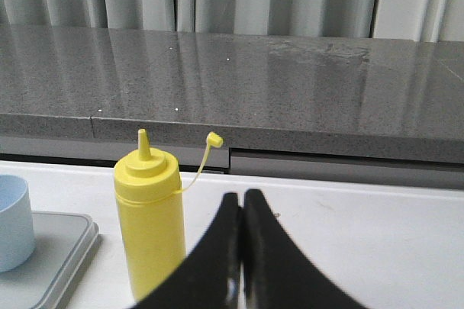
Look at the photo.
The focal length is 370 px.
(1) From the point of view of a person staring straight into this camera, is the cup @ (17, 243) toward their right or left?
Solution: Right.
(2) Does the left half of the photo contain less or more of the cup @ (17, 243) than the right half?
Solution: More.
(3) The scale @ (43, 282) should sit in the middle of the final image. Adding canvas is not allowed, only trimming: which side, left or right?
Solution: Right.
